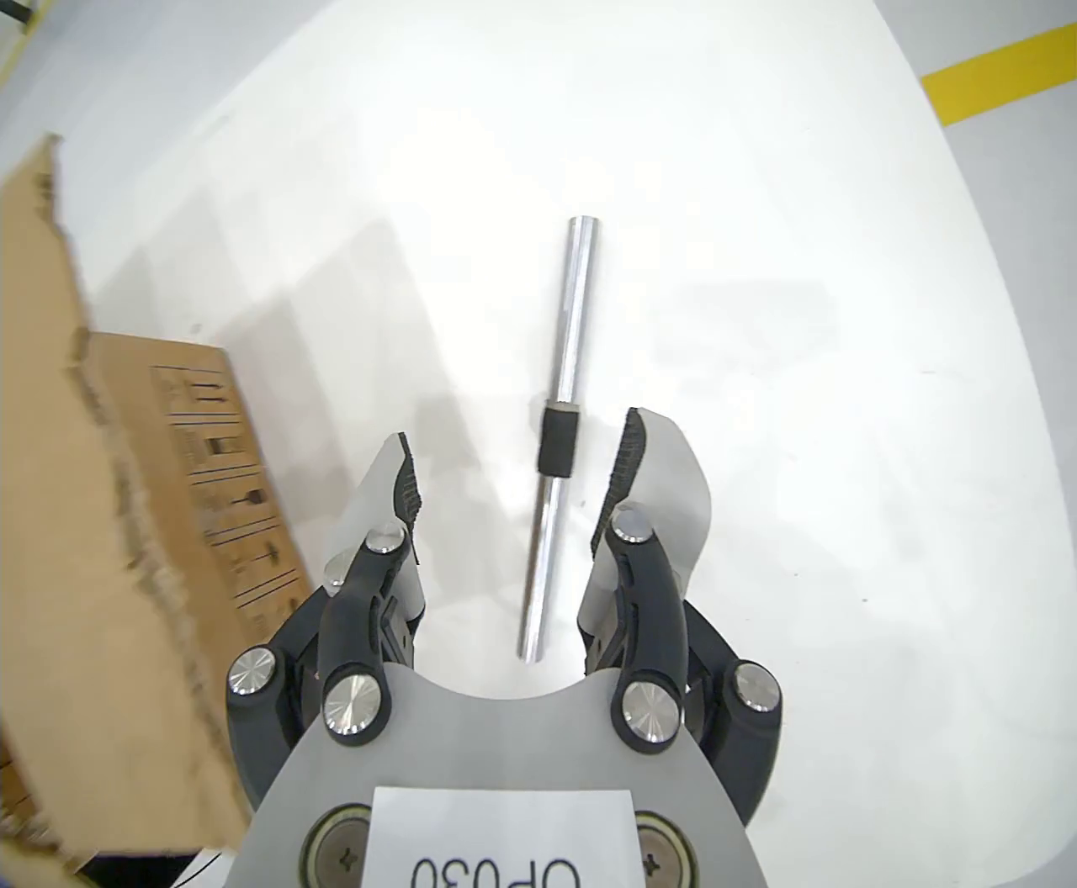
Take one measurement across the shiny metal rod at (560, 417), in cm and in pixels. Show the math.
Real span ≈ 22.3 cm
Edges: (532, 663), (584, 216)
Span in the image = √((584 - 532)² + (663 - 216)²) = 450 px
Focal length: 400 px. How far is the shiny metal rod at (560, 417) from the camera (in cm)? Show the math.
Depth = focal length · real span / span in the image = 400 · 22.3 / 450 = 19.8 cm
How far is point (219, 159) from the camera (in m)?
0.26
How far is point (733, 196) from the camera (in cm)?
17.3
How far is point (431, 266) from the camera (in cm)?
22.2
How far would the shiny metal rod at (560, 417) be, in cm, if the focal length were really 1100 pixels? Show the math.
Depth = focal length · real span / span in the image = 1100 · 22.3 / 450 = 54.5 cm
